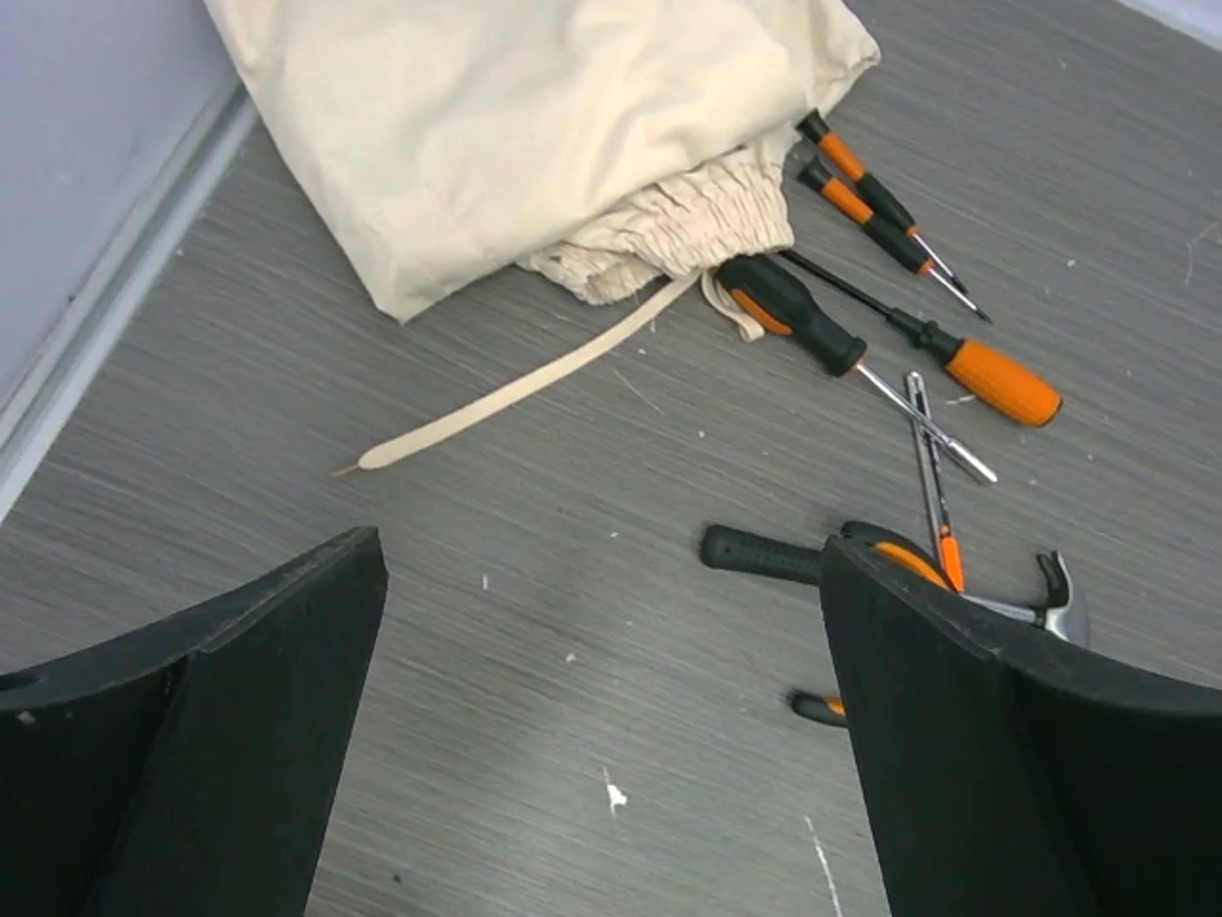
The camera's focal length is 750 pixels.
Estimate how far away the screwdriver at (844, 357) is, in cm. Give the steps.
True size: about 19.0 cm
Endpoints: (730, 260), (990, 482)
Size in pixels = sqrt((990 - 730)^2 + (482 - 260)^2) = 342 px
Distance from the camera = focal length * true size / size in pixels = 750 * 19.0 / 342 = 41.7 cm
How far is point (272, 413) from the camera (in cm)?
37.7
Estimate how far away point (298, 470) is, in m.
0.373
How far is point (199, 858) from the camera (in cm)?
8.3
